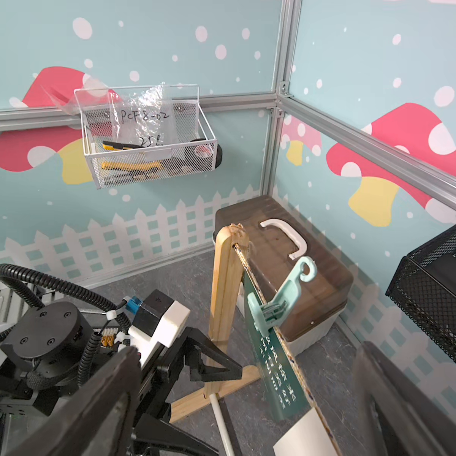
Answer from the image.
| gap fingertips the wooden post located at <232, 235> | 5 inches |
